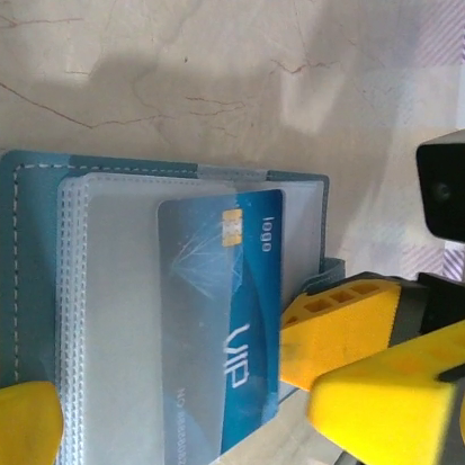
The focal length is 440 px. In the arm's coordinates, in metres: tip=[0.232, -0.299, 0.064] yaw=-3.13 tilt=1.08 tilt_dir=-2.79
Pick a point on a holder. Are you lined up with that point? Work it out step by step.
Holder: at (26, 248)
Spot straight below the gripper: (134, 368)
Offset right in the picture ≈ -0.024 m
Offset up in the picture ≈ 0.033 m
Picture right, in the arm's axes = (cos(yaw), sin(yaw)) = (cos(-3.13), sin(-3.13)) = (-1.000, -0.012)
Picture up, in the arm's axes = (-sin(yaw), cos(yaw)) = (0.012, -1.000)
Move = offset right * picture right + offset up * picture up = -0.024 * (-1.000, -0.012) + 0.033 * (0.012, -1.000) = (0.024, -0.033) m
Goal = tip + move = (0.232, -0.299) + (0.024, -0.033) = (0.256, -0.332) m
Distance to move = sqrt(0.024^2 + (-0.033)^2) = 0.041 m
Lined up (within 0.02 m)? 0.041 >= 0.02, so no
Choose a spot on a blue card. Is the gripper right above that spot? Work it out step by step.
Blue card: at (223, 315)
Spot straight below the gripper: (134, 368)
Offset right in the picture ≈ 0.034 m
Offset up in the picture ≈ 0.004 m
Picture right, in the arm's axes = (cos(yaw), sin(yaw)) = (cos(-3.13), sin(-3.13)) = (-1.000, -0.012)
Picture up, in the arm's axes = (-sin(yaw), cos(yaw)) = (0.012, -1.000)
Move = offset right * picture right + offset up * picture up = 0.034 * (-1.000, -0.012) + 0.004 * (0.012, -1.000) = (-0.034, -0.004) m
Goal = tip + move = (0.232, -0.299) + (-0.034, -0.004) = (0.198, -0.303) m
Distance to move = sqrt((-0.034)^2 + (-0.004)^2) = 0.034 m
Lined up (within 0.02 m)? 0.034 >= 0.02, so no
